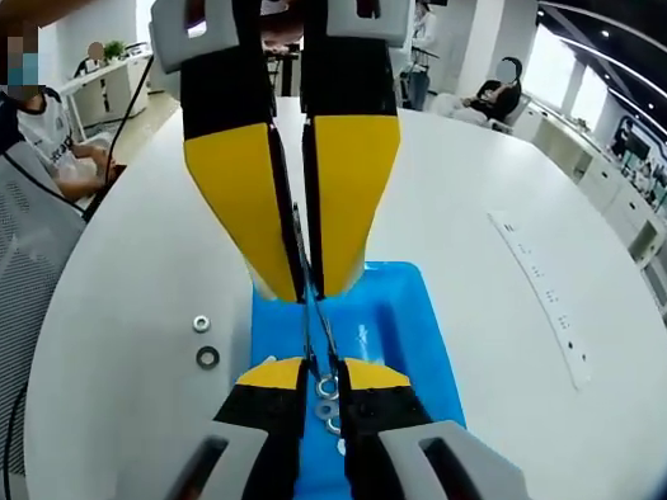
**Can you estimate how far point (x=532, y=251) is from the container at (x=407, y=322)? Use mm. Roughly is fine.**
It comes to 270mm.

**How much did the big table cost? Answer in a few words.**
Can't tell from the photo.

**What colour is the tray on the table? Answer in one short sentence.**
The tray is blue.

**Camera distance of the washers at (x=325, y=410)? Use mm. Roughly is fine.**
Depth: 165mm.

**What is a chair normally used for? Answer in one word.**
Sitting

